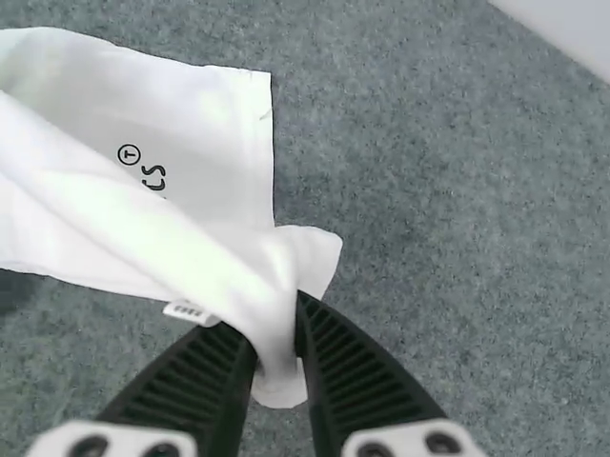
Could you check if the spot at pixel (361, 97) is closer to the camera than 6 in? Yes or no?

no

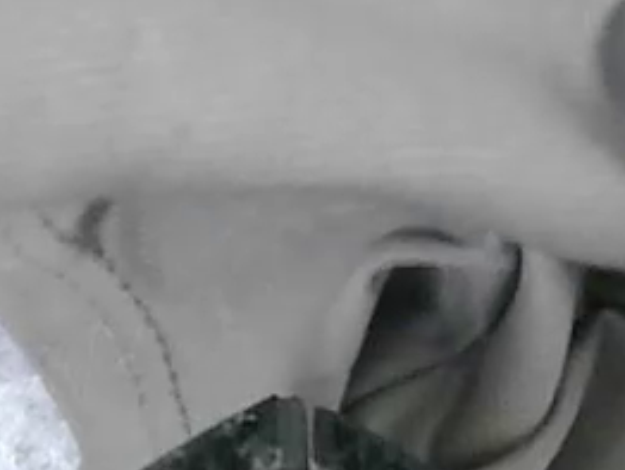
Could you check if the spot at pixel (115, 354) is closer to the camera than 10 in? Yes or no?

yes

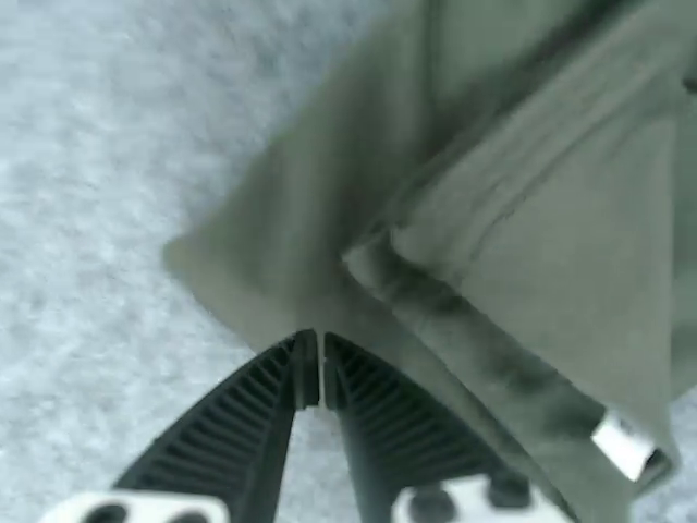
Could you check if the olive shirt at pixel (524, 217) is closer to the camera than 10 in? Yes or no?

yes

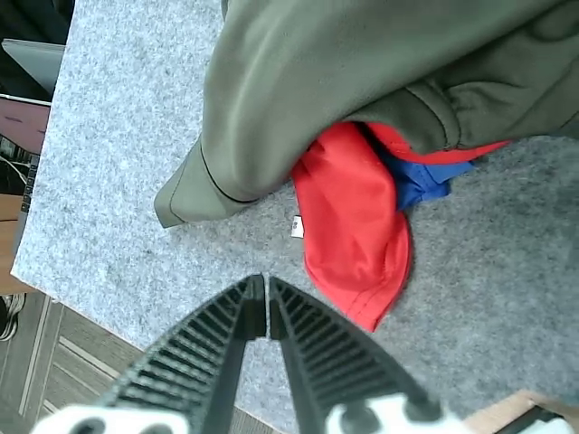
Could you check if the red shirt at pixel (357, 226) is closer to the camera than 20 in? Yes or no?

yes

